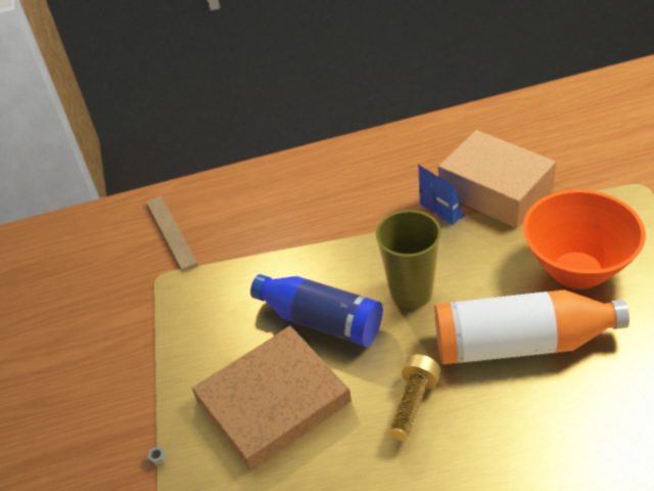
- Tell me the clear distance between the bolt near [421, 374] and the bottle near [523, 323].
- 0.7 cm
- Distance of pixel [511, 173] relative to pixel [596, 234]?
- 12.7 cm
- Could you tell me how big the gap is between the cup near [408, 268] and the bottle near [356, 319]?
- 2.5 cm
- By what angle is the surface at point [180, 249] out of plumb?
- 90 deg
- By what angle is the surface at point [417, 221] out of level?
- 84 deg
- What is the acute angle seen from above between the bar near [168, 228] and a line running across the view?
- 64 deg
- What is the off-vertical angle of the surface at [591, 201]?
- 22 deg
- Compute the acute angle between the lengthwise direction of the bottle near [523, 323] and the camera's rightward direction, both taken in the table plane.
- 3 deg
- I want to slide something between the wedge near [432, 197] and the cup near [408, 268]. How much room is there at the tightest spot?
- 8.7 cm
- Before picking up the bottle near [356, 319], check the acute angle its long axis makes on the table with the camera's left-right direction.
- 27 deg
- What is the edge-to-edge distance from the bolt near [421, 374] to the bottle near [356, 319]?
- 5.1 cm
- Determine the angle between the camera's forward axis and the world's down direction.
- 45 deg
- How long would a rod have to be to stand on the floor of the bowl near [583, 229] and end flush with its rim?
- 6.4 cm
